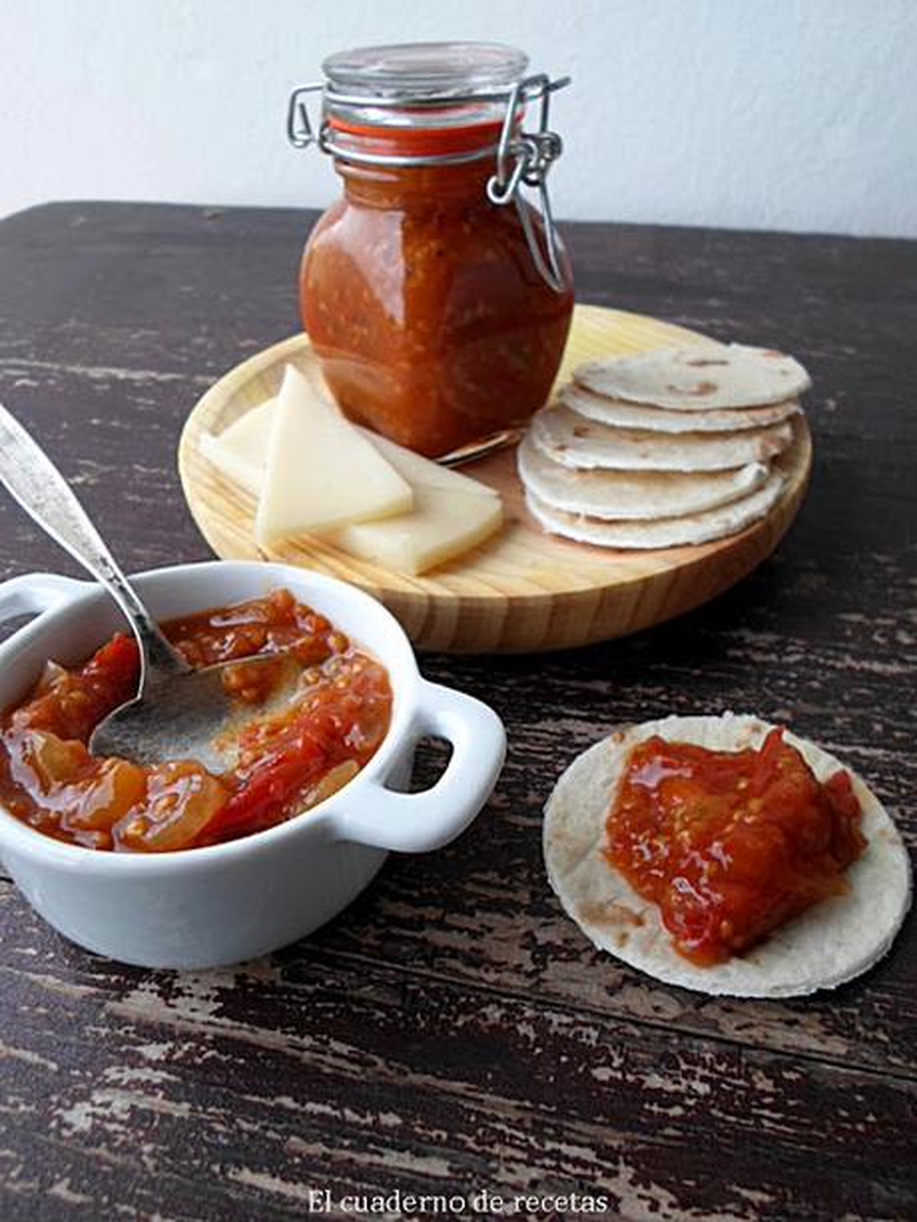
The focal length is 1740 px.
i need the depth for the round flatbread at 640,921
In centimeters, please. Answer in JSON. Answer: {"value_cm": 39.5}
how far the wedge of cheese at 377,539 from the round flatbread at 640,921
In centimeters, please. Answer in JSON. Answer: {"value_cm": 13.4}
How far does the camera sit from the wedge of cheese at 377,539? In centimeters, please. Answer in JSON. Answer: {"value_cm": 47.2}
